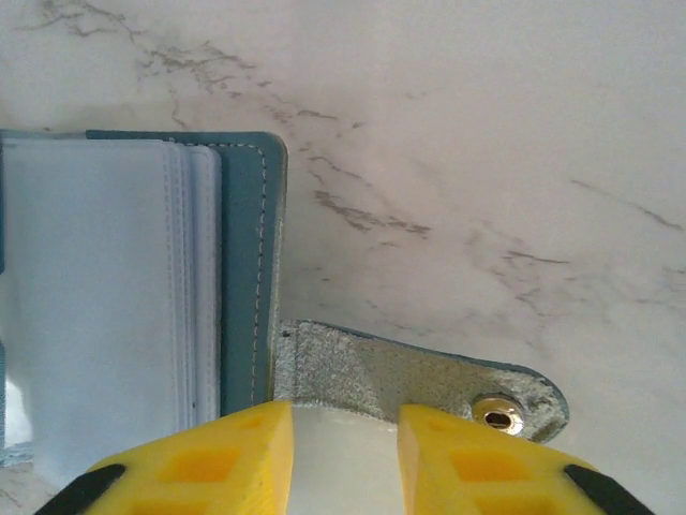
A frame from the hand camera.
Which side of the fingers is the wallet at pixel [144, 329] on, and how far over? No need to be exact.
5 cm to the left
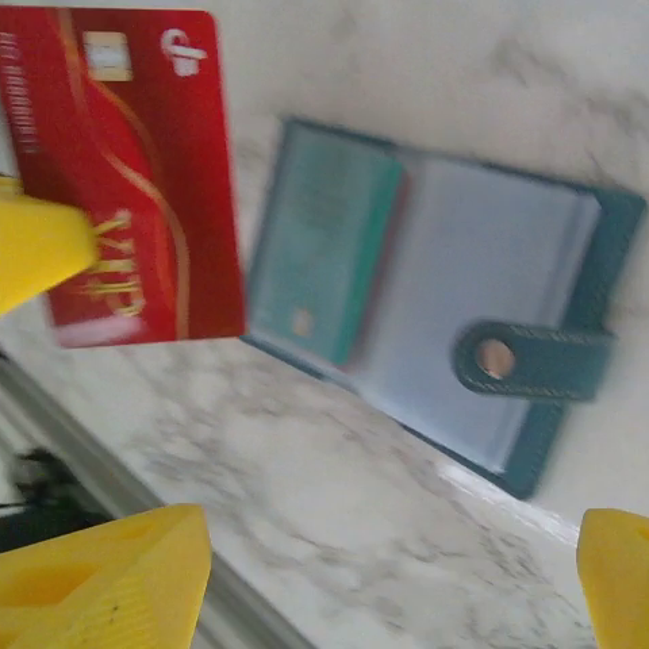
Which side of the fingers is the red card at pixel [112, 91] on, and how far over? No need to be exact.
7 cm to the left
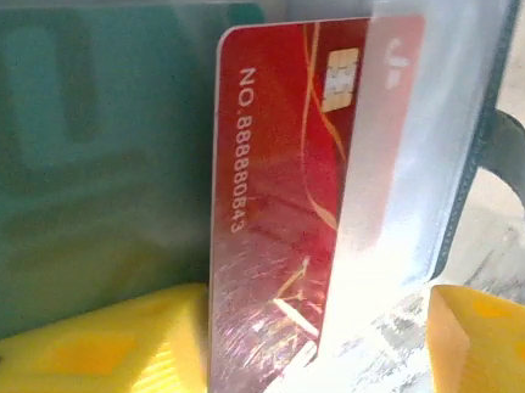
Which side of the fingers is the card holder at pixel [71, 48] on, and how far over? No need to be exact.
3 cm to the left
